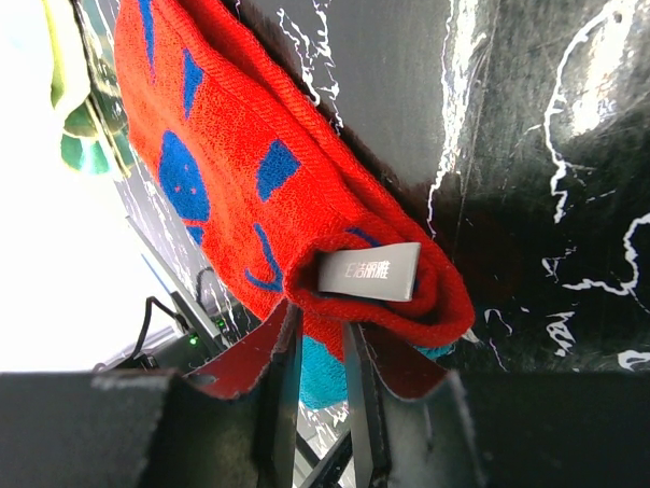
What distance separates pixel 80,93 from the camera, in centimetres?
43.3cm
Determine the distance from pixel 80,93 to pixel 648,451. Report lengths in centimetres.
51.9cm
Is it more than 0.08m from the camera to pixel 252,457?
no
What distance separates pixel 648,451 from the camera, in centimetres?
3.0cm
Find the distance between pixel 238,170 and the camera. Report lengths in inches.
6.3in
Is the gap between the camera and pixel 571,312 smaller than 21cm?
yes
